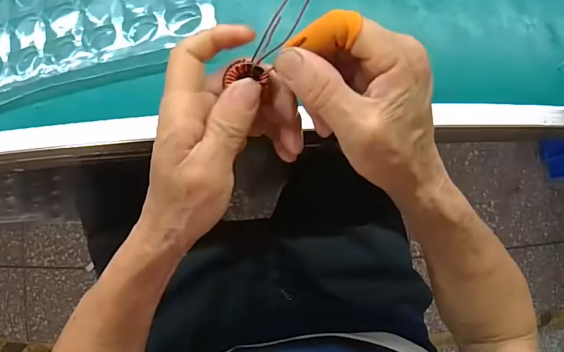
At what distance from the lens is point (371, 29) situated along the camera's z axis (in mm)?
208

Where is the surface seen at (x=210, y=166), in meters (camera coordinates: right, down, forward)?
(-0.037, -0.005, 0.224)

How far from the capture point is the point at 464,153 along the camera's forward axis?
1110 mm

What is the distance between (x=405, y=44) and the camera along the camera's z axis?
0.21 m

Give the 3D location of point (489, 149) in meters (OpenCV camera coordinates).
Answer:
(0.588, -0.077, 1.119)

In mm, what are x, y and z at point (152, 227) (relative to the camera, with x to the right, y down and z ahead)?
(-78, 31, 253)

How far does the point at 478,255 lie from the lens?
0.29m

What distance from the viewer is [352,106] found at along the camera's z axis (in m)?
0.21

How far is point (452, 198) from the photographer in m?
0.26

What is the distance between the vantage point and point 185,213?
0.774 ft

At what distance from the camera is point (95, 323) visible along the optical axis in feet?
0.93

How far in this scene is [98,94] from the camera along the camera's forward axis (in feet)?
1.07
